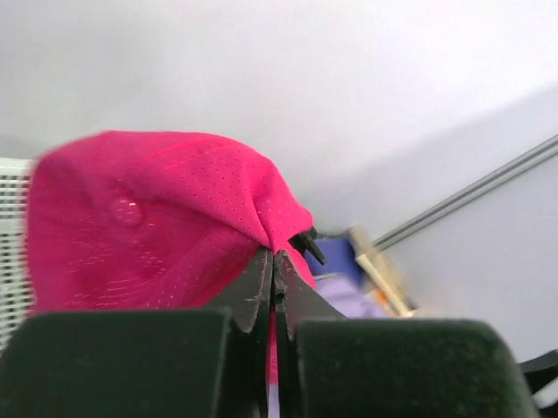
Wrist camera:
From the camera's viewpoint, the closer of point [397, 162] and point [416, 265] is point [397, 162].
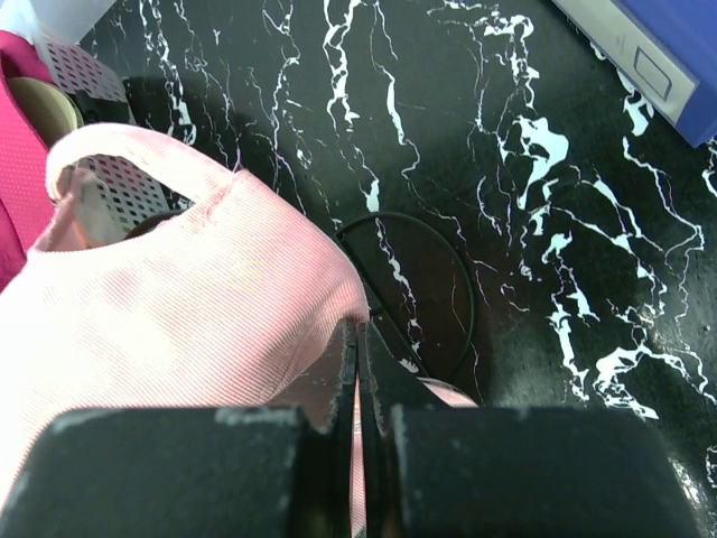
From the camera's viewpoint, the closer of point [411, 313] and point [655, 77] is point [655, 77].
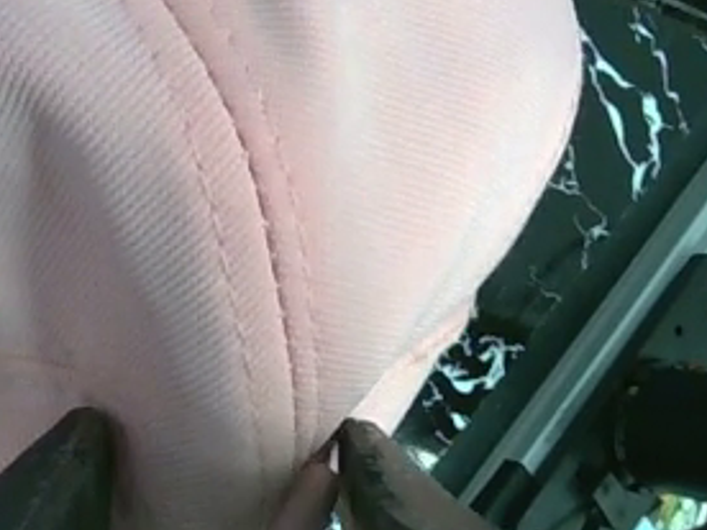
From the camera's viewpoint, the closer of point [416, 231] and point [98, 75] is point [98, 75].
